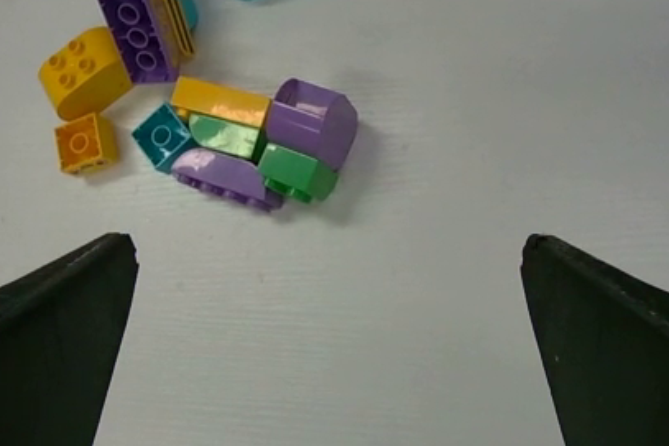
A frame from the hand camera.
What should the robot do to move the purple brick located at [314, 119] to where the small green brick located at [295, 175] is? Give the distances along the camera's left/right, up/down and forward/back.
left: 11 mm, down: 29 mm, forward: 13 mm
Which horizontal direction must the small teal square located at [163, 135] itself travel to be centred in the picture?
right
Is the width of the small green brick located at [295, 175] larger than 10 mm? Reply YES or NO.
YES
